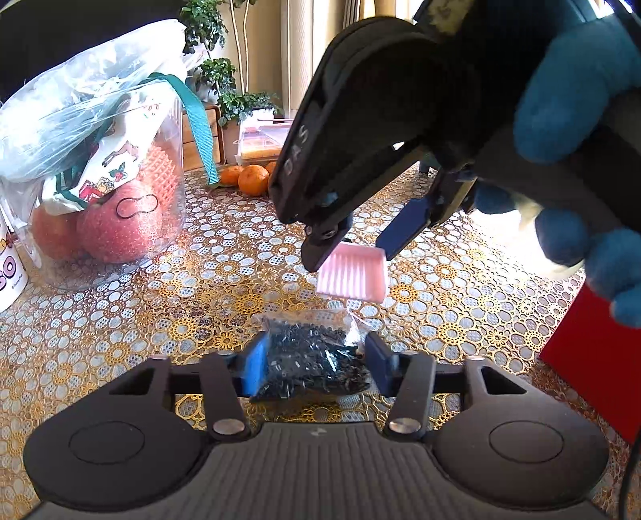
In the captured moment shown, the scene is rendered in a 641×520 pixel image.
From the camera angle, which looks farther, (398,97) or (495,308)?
(495,308)

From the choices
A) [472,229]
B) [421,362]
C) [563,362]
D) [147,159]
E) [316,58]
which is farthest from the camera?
[316,58]

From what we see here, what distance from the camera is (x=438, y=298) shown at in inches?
7.89

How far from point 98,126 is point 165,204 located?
98 mm

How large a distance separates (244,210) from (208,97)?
138.9 centimetres

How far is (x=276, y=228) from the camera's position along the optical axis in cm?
27.5

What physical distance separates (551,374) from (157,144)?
34.7 centimetres

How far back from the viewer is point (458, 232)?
0.900 ft

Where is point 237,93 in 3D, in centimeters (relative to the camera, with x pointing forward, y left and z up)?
(134.4, 41.2, 90.4)

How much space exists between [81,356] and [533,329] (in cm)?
31.5

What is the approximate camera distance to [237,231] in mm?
271

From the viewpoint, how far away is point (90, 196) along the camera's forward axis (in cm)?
17.9

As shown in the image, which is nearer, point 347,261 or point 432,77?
point 432,77

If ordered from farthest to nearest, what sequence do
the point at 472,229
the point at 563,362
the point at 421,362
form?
the point at 472,229, the point at 563,362, the point at 421,362

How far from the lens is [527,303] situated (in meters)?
0.193

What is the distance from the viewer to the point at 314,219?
121mm

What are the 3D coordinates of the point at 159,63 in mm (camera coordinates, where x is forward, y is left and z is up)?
(193, 139, 181)

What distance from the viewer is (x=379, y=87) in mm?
64

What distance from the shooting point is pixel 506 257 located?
0.796 feet

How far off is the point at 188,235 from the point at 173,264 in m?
0.047

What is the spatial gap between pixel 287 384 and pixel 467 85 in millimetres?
136

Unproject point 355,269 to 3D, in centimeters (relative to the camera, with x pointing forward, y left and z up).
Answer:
(17.5, -2.3, -0.2)

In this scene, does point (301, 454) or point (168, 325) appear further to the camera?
point (168, 325)
